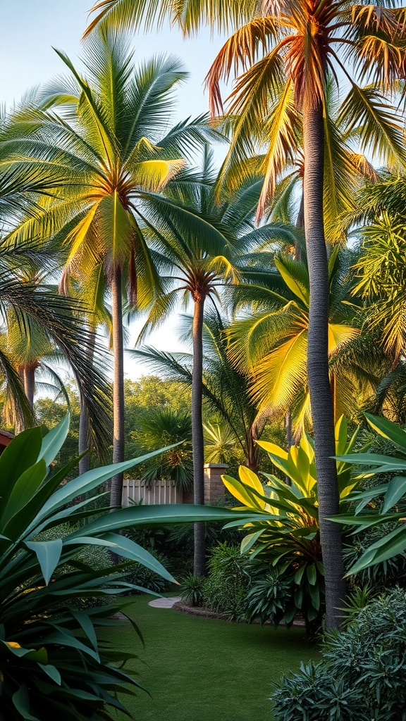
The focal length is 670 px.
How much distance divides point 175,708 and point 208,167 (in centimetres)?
1348

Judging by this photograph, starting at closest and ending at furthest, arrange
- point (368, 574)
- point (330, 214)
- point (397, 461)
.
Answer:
point (397, 461), point (368, 574), point (330, 214)

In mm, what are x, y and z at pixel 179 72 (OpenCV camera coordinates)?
(-508, -6211, 14359)

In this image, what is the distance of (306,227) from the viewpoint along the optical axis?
27.2 feet

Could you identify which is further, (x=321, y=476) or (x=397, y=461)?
(x=321, y=476)

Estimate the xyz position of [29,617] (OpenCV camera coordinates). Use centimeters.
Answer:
(-99, 147, 381)

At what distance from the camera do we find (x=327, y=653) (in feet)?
16.0

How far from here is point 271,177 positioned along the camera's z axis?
9008 mm

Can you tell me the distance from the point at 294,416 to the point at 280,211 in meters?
6.96

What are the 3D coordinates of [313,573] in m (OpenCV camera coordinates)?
(1.37, 2.65, 8.30)

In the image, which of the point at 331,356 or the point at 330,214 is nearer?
the point at 330,214

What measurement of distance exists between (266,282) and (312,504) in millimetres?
9475

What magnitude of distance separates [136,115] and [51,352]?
11799mm

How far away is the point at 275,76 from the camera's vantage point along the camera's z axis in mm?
9477

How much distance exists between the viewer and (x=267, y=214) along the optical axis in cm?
1855

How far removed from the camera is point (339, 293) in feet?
51.2

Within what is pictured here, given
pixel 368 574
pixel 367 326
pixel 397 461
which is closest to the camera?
pixel 397 461

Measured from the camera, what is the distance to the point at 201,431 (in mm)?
13906

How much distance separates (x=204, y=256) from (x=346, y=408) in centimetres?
472

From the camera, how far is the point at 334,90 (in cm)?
1725

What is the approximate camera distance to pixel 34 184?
24.7 ft

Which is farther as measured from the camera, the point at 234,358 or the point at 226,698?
the point at 234,358

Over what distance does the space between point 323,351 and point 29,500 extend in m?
5.06
